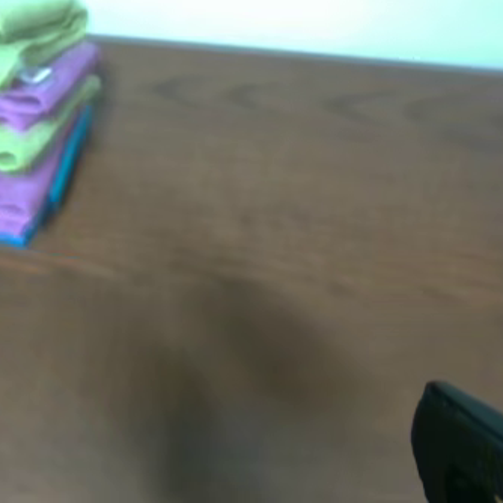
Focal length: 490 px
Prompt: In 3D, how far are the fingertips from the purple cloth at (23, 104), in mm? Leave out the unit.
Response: 321

